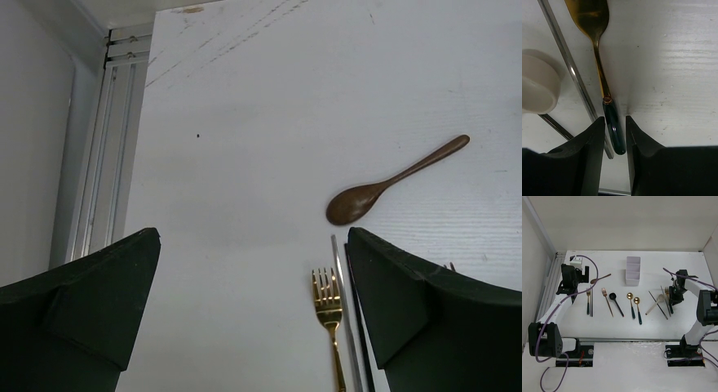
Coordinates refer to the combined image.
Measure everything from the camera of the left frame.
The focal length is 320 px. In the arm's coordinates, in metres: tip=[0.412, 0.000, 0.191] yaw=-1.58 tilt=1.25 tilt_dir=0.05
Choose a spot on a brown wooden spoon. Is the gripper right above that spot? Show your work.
Brown wooden spoon: at (359, 199)
Where the gripper would land: (290, 279)
Error right in the picture ≈ 0.071 m
Error up in the picture ≈ 0.074 m
Picture right, in the arm's axes = (cos(yaw), sin(yaw)) = (cos(-1.58), sin(-1.58)) = (-0.009, -1.000)
Picture up, in the arm's axes = (-sin(yaw), cos(yaw)) = (1.000, -0.009)
Move = error right * picture right + error up * picture up = 0.071 * (-0.009, -1.000) + 0.074 * (1.000, -0.009) = (0.073, -0.072) m
Target = tip + move = (0.412, 0.000) + (0.073, -0.072) = (0.485, -0.072) m
Distance to move = sqrt(0.073^2 + (-0.072)^2) = 0.103 m
Lined up (within 0.02 m)? 0.103 >= 0.02, so no
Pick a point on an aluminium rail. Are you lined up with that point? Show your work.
Aluminium rail: at (99, 162)
Where the gripper would land: (290, 279)
Error right in the picture ≈ -0.251 m
Error up in the picture ≈ 0.159 m
Picture right, in the arm's axes = (cos(yaw), sin(yaw)) = (cos(-1.58), sin(-1.58)) = (-0.009, -1.000)
Picture up, in the arm's axes = (-sin(yaw), cos(yaw)) = (1.000, -0.009)
Move = error right * picture right + error up * picture up = -0.251 * (-0.009, -1.000) + 0.159 * (1.000, -0.009) = (0.161, 0.250) m
Target = tip + move = (0.412, 0.000) + (0.161, 0.250) = (0.573, 0.250) m
Distance to move = sqrt(0.161^2 + 0.250^2) = 0.297 m
Lined up (within 0.02 m)? 0.297 >= 0.02, so no
